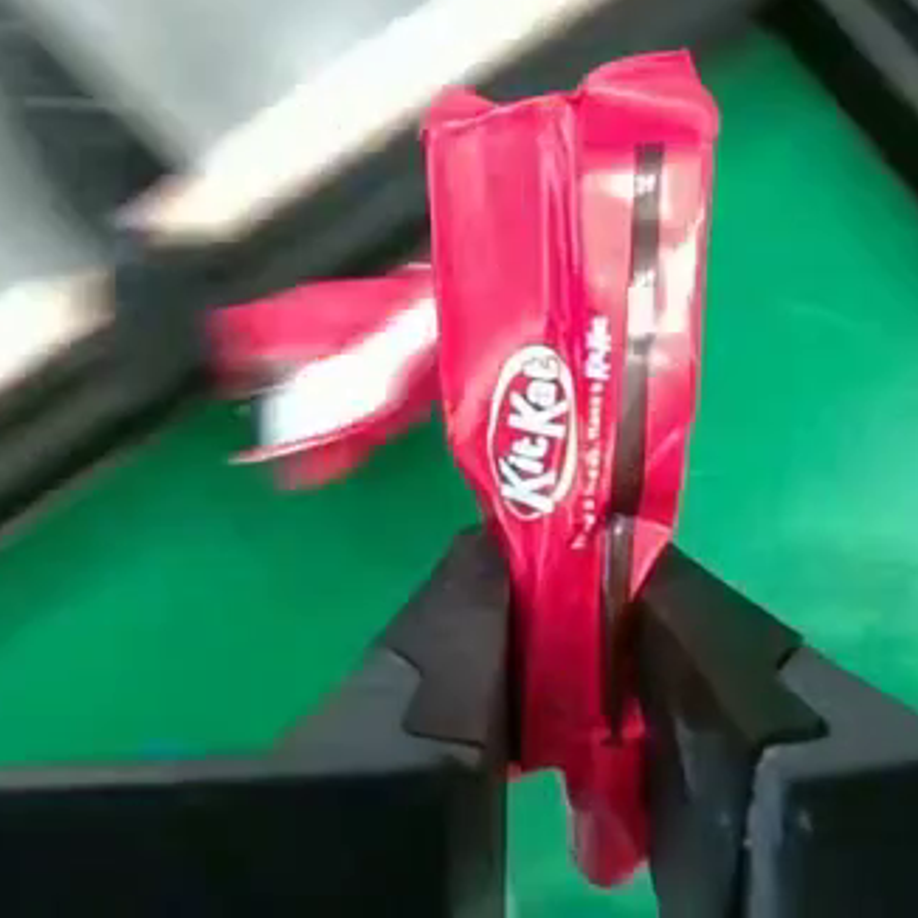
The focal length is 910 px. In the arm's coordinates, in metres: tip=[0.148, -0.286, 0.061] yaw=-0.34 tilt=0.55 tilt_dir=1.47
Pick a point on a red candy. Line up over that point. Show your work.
Red candy: at (581, 440)
Where the gripper would land: (598, 571)
Offset right in the picture ≈ 0.001 m
Offset up in the picture ≈ 0.011 m
Picture right, in the arm's axes = (cos(yaw), sin(yaw)) = (cos(-0.34), sin(-0.34)) = (0.943, -0.333)
Picture up, in the arm's axes = (-sin(yaw), cos(yaw)) = (0.333, 0.943)
Move = offset right × picture right + offset up × picture up = 0.001 × (0.943, -0.333) + 0.011 × (0.333, 0.943) = (0.005, 0.010) m
New position = tip + move = (0.148, -0.286) + (0.005, 0.010) = (0.153, -0.276) m
Length of the move = √(0.005² + 0.010²) = 0.011 m
Lined up to begin with (within 0.02 m)? 0.011 < 0.02, so yes
